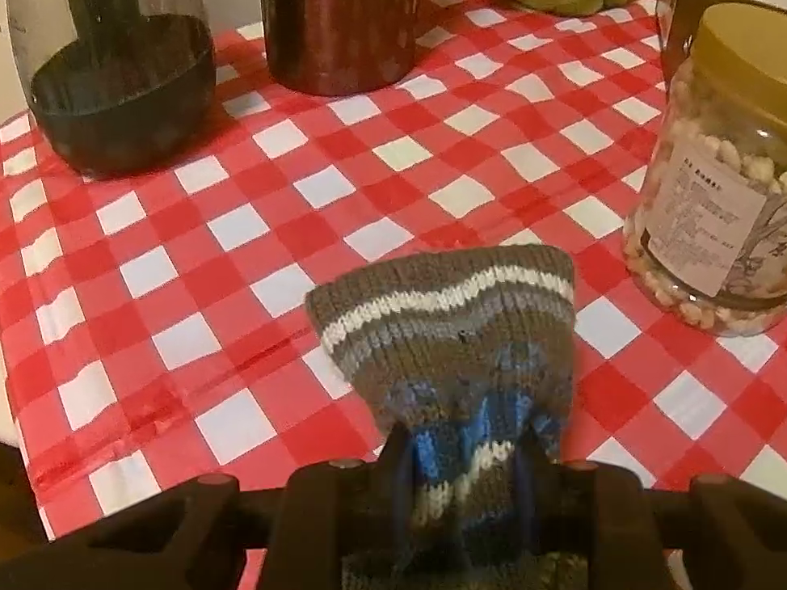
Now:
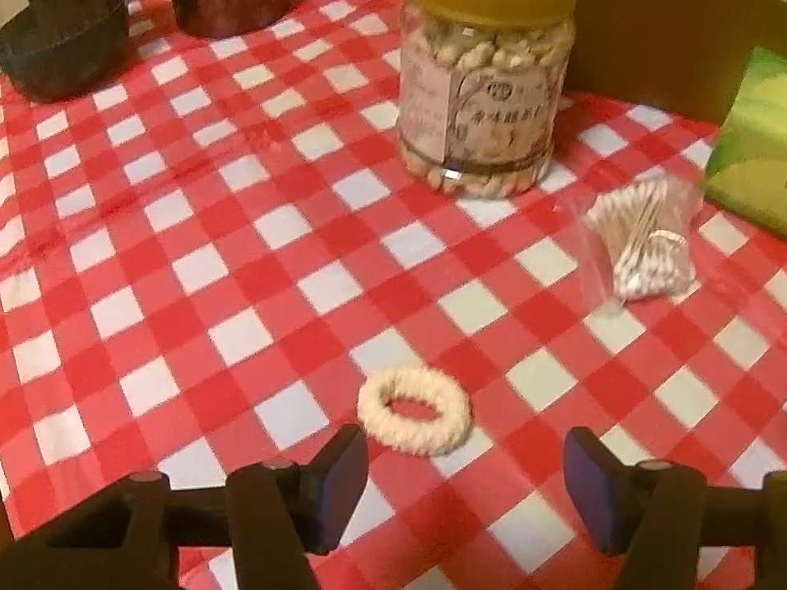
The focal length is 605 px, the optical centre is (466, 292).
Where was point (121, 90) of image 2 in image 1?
[215, 164]
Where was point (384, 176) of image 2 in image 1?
[627, 308]
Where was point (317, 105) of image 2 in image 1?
[510, 201]
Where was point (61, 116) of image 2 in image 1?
[131, 200]
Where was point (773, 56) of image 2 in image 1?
out of view
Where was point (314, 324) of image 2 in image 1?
hidden
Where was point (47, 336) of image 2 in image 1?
hidden
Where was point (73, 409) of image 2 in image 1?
out of view
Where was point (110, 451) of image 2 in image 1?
out of view
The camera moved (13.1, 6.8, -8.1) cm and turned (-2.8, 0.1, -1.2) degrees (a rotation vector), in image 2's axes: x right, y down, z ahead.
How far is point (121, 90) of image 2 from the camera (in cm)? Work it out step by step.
Same point in image 1: (215, 164)
Lens distortion: too large to triangulate
Estimated depth ~ 41.7 cm
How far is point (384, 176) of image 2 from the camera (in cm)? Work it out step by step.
Same point in image 1: (627, 308)
Lens distortion: small
With the camera's turn undone = (627, 308) rotated by (2.8, -0.1, 1.2) degrees = (626, 282)
Disparity in x = 626 - 384 = 242 px
Pixels from centre = 626 - 466 = 160 px
Depth = (focal length * move right - pixels from centre * move ahead) / disparity = (605 * 13.1 - 160 * (-8.1)) / 242 = (7925.5 - (-1296)) / 242 = 9221.5 / 242 = 38.1 cm
